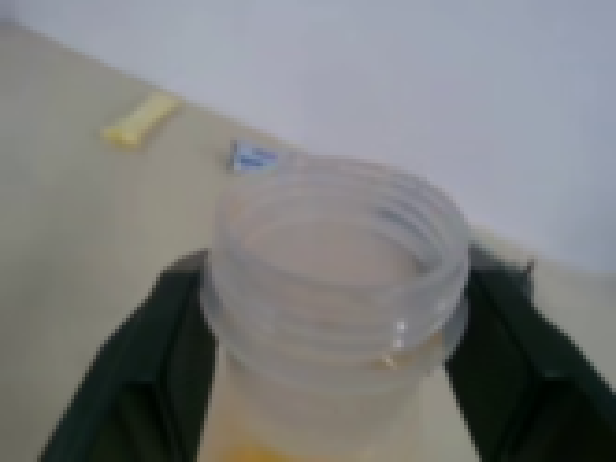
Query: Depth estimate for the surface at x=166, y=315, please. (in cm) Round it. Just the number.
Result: 7
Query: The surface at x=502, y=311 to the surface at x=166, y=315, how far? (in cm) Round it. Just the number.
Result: 6
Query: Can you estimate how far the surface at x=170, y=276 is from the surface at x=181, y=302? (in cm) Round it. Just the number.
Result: 1
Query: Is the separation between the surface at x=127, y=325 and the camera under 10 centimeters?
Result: Yes.
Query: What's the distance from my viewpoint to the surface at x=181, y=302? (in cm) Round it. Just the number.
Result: 7
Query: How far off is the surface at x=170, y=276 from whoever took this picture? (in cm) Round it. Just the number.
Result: 7
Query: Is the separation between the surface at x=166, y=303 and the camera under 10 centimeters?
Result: Yes.
